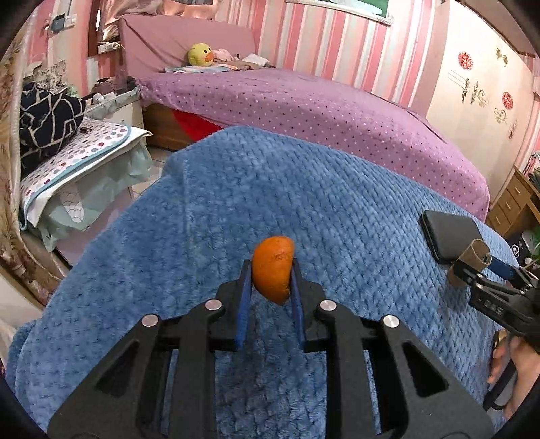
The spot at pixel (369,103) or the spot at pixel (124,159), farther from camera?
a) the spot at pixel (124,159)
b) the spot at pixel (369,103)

b

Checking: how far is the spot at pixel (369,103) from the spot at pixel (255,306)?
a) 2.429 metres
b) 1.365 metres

b

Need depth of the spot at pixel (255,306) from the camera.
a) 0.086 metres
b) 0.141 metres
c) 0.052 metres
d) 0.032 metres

b

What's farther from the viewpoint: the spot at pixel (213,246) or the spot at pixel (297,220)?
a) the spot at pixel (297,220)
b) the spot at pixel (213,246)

a

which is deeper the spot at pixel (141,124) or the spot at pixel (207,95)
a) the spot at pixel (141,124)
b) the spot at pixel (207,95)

a

